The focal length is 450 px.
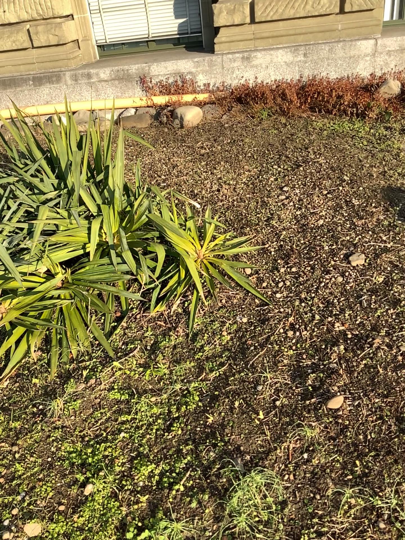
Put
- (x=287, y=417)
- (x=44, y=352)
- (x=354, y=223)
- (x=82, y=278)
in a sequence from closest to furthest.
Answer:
(x=287, y=417), (x=44, y=352), (x=82, y=278), (x=354, y=223)

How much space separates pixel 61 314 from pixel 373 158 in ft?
9.18

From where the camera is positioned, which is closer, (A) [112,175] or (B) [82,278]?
(B) [82,278]

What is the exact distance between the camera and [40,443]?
1615mm

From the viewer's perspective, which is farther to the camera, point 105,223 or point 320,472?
point 105,223

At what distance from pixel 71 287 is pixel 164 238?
1.70 feet

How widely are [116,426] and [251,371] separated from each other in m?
0.55

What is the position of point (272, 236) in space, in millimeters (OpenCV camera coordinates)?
(419, -166, 2650)

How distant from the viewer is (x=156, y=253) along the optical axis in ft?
7.30

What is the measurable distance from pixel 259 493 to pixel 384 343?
78 centimetres

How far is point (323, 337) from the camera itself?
1859 mm

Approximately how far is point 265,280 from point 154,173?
70.9 inches

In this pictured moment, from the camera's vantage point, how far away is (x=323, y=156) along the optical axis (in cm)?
373

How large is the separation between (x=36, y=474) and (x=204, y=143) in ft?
11.1

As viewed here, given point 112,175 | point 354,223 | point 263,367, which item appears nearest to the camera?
point 263,367

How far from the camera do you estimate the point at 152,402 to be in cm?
170

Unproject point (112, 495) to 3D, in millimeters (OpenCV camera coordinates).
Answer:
(-285, 736, 1418)

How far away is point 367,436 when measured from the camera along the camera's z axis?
1442 millimetres

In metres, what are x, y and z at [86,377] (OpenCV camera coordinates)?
(-0.48, 0.47, 1.85)

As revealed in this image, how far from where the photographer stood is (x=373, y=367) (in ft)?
5.46

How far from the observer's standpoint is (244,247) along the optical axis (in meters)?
2.35

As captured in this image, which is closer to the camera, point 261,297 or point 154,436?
point 154,436

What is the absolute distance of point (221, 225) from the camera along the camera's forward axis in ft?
8.98
